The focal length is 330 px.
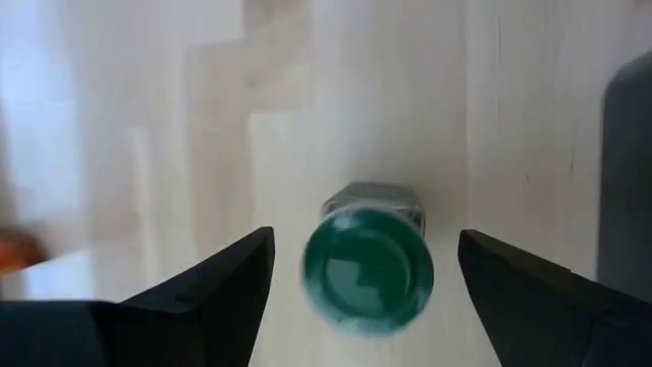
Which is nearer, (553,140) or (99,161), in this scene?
(553,140)

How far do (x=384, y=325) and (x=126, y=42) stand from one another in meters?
0.253

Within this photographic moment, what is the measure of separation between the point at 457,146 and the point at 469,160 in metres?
0.011

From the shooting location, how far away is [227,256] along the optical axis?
0.082m

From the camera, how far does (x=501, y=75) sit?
19.1cm

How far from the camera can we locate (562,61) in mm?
184

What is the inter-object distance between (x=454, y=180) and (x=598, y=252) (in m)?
0.091

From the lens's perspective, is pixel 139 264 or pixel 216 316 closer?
pixel 216 316

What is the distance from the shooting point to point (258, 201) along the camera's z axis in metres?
0.227

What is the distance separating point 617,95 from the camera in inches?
7.05

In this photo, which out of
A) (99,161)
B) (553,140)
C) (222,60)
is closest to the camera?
(553,140)

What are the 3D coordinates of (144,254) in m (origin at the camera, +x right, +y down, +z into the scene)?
(-0.140, 0.051, 0.249)

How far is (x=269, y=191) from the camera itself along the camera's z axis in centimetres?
22.4

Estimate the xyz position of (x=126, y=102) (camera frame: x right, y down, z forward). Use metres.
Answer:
(-0.147, -0.061, 0.238)

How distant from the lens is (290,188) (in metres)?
0.221

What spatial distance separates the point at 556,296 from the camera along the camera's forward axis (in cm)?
6.5

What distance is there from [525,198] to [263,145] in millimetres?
167

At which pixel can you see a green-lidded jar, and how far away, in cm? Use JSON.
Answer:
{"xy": [369, 267], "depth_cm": 10.5}
